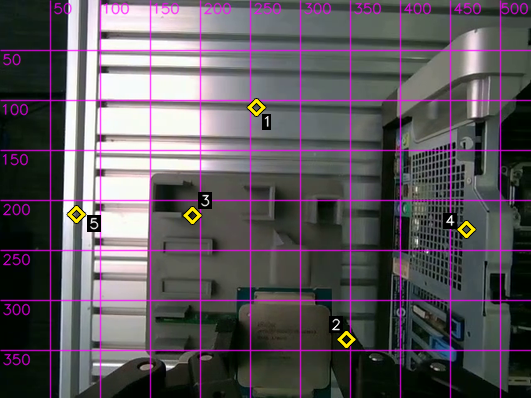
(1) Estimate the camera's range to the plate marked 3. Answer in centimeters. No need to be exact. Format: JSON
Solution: {"value_cm": 37}
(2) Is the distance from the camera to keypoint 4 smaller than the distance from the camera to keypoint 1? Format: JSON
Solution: {"value": true}
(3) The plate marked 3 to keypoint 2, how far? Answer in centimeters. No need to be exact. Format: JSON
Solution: {"value_cm": 27}
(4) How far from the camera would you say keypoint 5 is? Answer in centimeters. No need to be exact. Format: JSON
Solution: {"value_cm": 38}
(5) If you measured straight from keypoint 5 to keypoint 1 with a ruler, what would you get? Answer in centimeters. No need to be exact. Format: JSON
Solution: {"value_cm": 24}
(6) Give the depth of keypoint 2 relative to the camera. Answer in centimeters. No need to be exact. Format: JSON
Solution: {"value_cm": 13}
